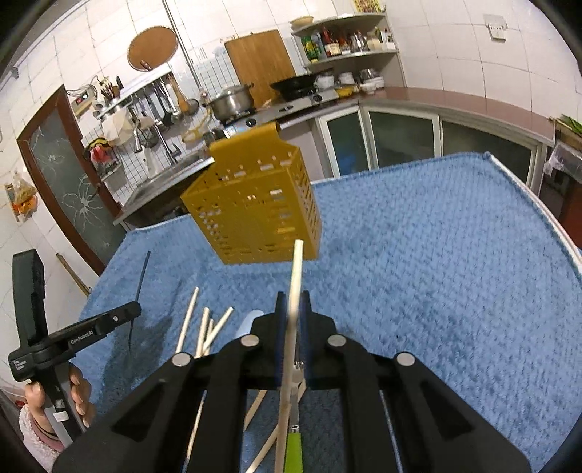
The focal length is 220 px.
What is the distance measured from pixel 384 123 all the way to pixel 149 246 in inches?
49.24

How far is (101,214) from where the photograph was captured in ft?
4.121

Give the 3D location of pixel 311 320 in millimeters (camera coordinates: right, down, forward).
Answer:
(9, 34, 90)

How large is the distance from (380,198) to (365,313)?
206 millimetres

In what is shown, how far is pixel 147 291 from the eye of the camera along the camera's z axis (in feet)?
1.152

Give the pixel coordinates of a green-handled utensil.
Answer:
[292, 451]

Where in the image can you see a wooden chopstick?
(295, 277)

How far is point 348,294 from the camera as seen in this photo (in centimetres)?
23.4

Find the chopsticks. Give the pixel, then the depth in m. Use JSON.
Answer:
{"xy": [203, 326], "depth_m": 0.241}

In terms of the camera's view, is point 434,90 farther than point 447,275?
Yes

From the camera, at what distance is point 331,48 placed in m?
1.150

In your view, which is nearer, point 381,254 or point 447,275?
point 447,275

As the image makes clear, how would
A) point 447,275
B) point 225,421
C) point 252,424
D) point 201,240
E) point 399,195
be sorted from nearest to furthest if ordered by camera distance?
1. point 225,421
2. point 252,424
3. point 447,275
4. point 399,195
5. point 201,240

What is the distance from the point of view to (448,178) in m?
0.326

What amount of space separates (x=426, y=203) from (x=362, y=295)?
0.190m

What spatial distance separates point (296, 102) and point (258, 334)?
1255mm

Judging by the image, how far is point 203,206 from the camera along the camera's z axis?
0.871 ft

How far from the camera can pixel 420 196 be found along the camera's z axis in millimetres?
316

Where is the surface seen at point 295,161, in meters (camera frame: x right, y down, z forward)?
(0.004, -0.086, 0.239)

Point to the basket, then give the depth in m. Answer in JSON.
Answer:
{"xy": [254, 214], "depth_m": 0.259}

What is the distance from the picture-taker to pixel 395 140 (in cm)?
108.9
